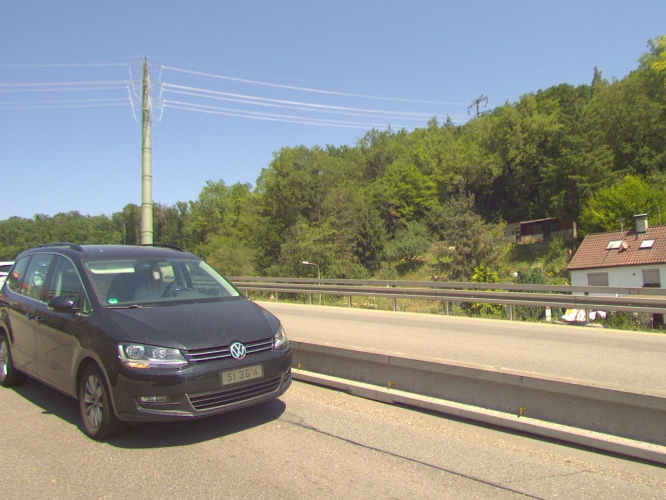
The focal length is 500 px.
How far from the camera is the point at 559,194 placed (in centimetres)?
5759

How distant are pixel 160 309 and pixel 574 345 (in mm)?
6889

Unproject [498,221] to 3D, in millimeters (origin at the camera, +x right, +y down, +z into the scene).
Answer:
(25180, -4224, 73886)

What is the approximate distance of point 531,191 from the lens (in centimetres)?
7506

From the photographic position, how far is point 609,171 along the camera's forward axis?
54824mm

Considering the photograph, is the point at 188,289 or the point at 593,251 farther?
the point at 593,251

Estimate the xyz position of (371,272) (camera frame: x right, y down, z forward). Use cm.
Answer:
(564, 314, 7238)

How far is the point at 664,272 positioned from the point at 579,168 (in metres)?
22.9

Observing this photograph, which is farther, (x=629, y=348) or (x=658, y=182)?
(x=658, y=182)

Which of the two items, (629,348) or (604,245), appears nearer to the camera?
(629,348)

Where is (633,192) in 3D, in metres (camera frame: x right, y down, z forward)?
(28.70, -5.35, 45.40)

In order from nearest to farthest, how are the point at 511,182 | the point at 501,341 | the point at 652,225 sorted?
the point at 501,341 < the point at 652,225 < the point at 511,182

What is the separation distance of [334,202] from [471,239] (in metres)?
34.2

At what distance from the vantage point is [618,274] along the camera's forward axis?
3638 centimetres

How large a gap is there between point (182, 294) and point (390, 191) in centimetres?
7470

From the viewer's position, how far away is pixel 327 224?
69337mm

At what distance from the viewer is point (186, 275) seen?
21.5 feet

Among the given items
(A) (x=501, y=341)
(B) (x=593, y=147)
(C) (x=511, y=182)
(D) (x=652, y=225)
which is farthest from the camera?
(C) (x=511, y=182)

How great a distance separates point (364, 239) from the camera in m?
72.4

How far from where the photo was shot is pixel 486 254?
38320 millimetres

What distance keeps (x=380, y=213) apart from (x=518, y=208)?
22674 mm

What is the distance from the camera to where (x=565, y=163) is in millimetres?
54052

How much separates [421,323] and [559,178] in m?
52.6
